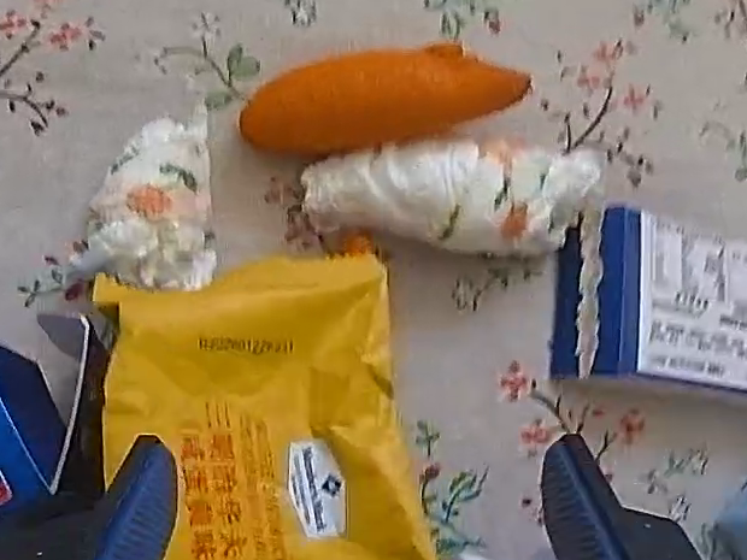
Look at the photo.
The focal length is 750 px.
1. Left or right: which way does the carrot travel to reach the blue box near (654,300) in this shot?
right
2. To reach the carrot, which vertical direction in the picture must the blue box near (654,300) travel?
up
